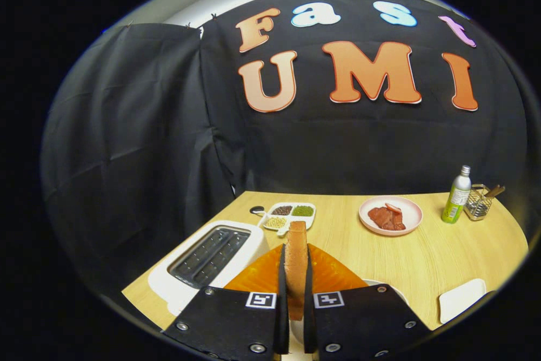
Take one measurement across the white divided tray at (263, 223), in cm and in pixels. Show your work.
Physical size: about 16.7 cm
Opposite edges: (262, 216), (314, 216)
Size in pixels = 314 - 262 = 52 px
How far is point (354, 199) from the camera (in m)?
0.650
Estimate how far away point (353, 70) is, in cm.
56.1
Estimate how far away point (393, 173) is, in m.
0.684
